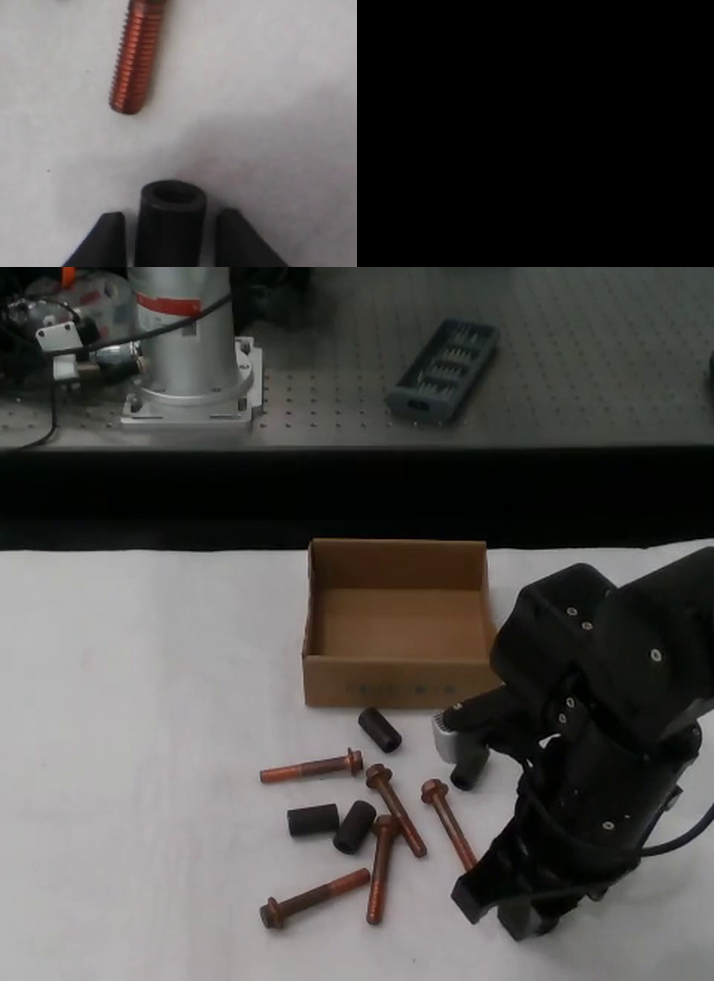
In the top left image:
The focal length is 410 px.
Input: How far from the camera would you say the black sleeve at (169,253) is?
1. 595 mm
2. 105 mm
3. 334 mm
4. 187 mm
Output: 2
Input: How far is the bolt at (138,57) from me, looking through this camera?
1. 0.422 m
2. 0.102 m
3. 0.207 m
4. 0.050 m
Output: 2
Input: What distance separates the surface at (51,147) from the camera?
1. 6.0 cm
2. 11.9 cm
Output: 2
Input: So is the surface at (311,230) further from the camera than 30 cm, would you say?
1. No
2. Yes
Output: 1
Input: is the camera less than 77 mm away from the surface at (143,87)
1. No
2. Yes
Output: 1
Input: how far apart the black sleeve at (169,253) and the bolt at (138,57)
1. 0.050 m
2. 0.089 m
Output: 1
